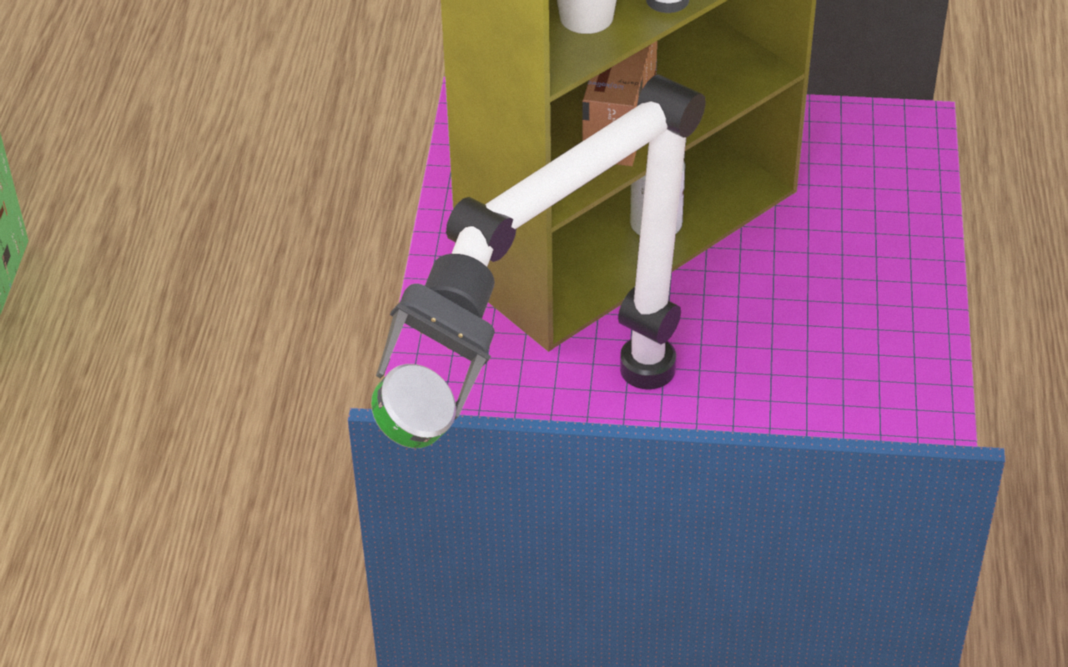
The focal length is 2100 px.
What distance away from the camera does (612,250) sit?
2.832 m

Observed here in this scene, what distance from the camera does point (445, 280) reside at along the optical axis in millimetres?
2256

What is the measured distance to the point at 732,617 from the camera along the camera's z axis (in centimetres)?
269.2

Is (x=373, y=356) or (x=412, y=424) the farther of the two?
(x=373, y=356)

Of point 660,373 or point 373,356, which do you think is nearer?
point 660,373

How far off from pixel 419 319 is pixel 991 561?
1.644 m

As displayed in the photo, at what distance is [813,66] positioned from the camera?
3417 millimetres

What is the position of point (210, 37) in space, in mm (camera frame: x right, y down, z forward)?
(-704, -644, 4574)

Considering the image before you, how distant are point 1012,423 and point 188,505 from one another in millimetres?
1469

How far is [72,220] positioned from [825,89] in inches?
62.37

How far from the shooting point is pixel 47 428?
3.795 meters

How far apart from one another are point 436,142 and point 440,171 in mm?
63

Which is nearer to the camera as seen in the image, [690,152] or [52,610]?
[690,152]

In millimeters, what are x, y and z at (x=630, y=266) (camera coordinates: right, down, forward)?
(129, -90, 2810)

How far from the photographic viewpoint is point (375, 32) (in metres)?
4.577

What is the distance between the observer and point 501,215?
7.651 feet

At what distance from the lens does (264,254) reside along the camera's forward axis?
4100 mm

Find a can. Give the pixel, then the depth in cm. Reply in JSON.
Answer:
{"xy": [413, 406], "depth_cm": 216.6}
